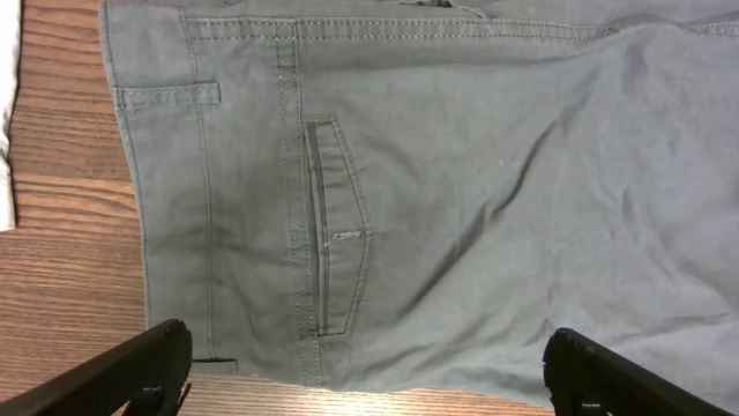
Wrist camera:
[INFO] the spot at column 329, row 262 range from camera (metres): 0.242
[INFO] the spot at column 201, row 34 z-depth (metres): 0.221
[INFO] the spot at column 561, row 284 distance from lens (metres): 0.267
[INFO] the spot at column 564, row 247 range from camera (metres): 0.263
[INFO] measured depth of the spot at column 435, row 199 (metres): 0.248
